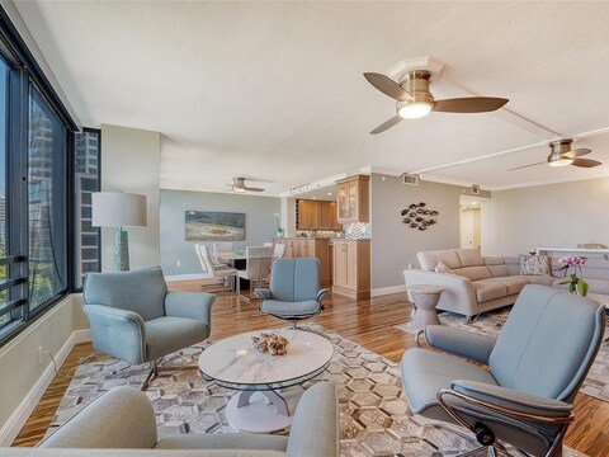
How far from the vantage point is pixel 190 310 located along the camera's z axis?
8.94 ft

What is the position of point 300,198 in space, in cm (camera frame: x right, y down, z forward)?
(-9, -87, 892)

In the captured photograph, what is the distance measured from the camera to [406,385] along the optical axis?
5.10 ft

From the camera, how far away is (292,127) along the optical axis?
344 centimetres

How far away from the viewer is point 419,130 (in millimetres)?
3441

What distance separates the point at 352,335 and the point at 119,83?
3.23 metres

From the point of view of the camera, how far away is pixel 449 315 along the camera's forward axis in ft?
13.6

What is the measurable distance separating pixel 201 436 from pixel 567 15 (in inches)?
106

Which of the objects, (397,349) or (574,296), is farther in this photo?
(397,349)

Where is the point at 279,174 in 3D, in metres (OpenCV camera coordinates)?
(-0.47, -1.09, 6.17)

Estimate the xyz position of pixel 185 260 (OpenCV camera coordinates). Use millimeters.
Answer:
(-2983, 826, 7984)

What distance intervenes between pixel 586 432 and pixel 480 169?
4.76 m

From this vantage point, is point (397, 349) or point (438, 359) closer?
point (438, 359)

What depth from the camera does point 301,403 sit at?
0.95 meters

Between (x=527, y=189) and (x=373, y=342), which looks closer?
(x=373, y=342)

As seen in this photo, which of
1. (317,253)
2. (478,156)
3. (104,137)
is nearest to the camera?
(104,137)

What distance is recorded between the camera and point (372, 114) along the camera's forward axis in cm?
300

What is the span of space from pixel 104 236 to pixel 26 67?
1.79m

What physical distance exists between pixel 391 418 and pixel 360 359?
33.6 inches

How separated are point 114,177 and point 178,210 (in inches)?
183

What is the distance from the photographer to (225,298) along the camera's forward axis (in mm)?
5428

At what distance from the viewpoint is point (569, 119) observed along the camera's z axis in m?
3.02

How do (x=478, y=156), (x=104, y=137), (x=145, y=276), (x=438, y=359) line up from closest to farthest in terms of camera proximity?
(x=438, y=359) < (x=145, y=276) < (x=104, y=137) < (x=478, y=156)
